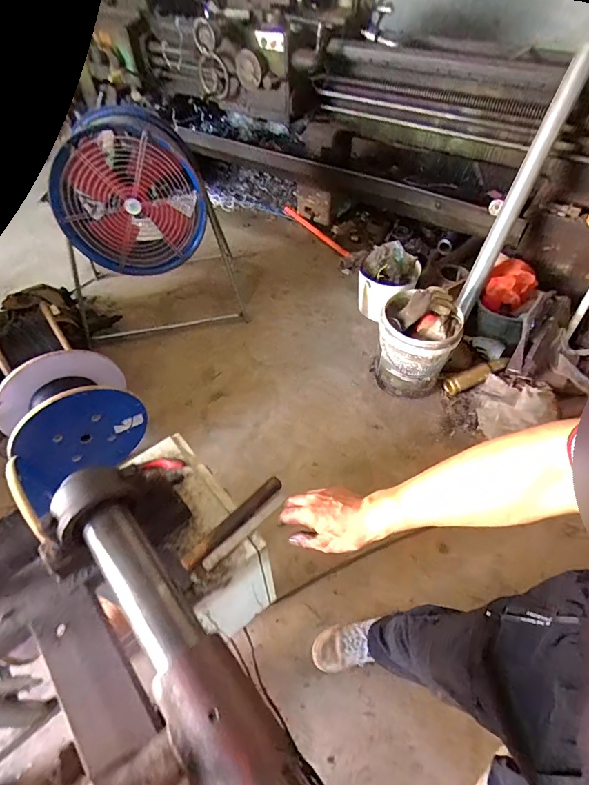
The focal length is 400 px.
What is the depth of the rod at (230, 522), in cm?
68.7
